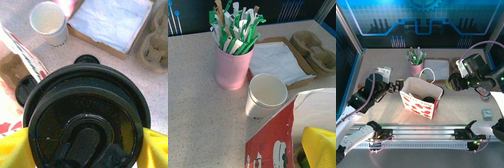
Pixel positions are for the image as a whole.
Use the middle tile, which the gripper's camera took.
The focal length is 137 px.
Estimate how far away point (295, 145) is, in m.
0.333
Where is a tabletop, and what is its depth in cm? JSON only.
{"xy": [169, 87], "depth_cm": 42.9}
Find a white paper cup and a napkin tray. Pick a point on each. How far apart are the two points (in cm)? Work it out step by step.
White paper cup: at (266, 94), depth ≈ 37.7 cm
Napkin tray: at (275, 59), depth ≈ 50.5 cm
Difference in the image plane ≈ 13.8 cm
Depth difference = 50.5 − 37.7 = 12.8 cm
Total distance = √(difference in the image plane² + depth difference²) = √(13.8² + 12.8²) = 18.8 cm
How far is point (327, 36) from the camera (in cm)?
69.3
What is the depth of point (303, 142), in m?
0.092
